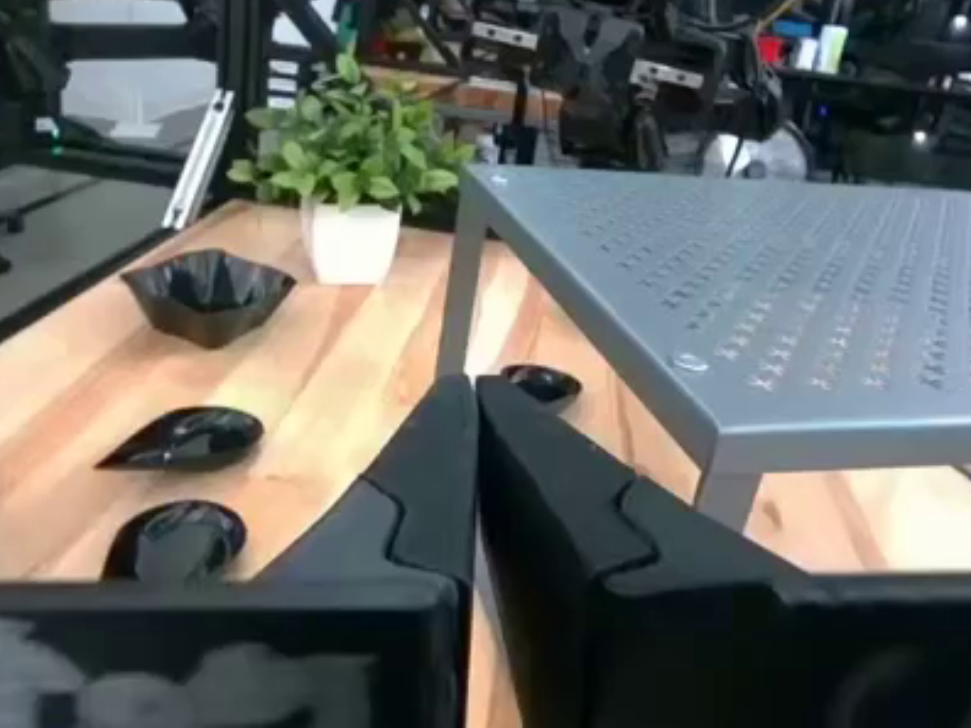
[request] To slide the big glossy black dish near [209, 295] toward the centre of the photo, which side of it should I push, right or left? Format: JSON
[reply] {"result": "left"}
[request] If the robot kept only the right half of the image, would the part of the perforated grey metal stand near [842, 327] still be visible? Format: JSON
[reply] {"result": "yes"}
[request] To keep a napkin apart from the big glossy black dish near [209, 295], which side of the photo, left or right, should it be placed on? Format: JSON
[reply] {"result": "right"}
